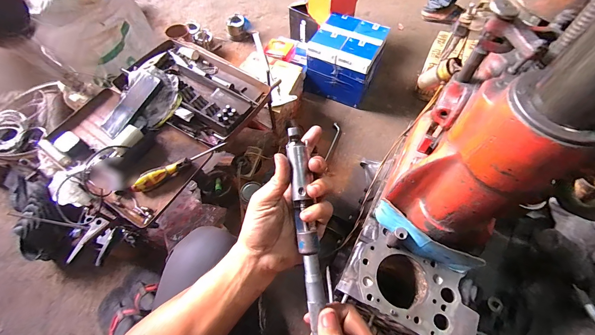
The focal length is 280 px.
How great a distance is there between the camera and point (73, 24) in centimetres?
70.0

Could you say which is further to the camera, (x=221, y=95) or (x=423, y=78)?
(x=221, y=95)

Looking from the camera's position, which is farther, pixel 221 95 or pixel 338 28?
pixel 338 28

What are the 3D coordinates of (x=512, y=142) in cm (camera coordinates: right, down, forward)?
(20.1, -2.4, 25.8)

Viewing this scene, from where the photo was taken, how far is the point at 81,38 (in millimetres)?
697

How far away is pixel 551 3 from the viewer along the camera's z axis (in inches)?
12.09

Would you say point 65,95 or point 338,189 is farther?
point 338,189

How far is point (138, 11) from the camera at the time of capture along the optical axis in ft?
2.891

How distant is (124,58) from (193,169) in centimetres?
52.5

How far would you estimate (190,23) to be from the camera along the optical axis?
4.325 feet

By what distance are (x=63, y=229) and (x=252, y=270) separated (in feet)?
2.589

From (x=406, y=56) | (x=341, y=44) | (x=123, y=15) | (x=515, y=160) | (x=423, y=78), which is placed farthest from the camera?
(x=406, y=56)

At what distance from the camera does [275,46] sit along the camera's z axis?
1.073m

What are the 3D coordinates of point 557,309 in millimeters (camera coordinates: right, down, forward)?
(607, 331, 647)

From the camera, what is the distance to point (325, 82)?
1109 millimetres

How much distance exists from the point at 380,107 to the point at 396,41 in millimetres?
405

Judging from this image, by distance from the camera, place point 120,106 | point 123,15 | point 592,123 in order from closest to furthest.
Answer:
1. point 592,123
2. point 120,106
3. point 123,15

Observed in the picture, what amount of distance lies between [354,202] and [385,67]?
69.1 cm

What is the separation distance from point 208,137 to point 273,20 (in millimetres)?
1092

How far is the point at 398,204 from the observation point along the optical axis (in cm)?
49.0

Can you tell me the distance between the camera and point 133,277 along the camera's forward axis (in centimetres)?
79.9

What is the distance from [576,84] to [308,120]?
0.891 metres

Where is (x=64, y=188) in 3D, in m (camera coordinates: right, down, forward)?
(-0.497, 0.044, 0.591)
